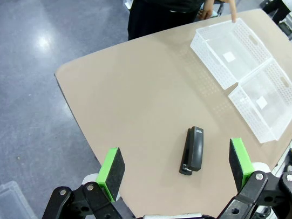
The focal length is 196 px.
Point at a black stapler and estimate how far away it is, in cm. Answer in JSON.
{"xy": [193, 150], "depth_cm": 43.4}
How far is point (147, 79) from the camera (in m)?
0.543
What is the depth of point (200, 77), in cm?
60.5
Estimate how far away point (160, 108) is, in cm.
51.4
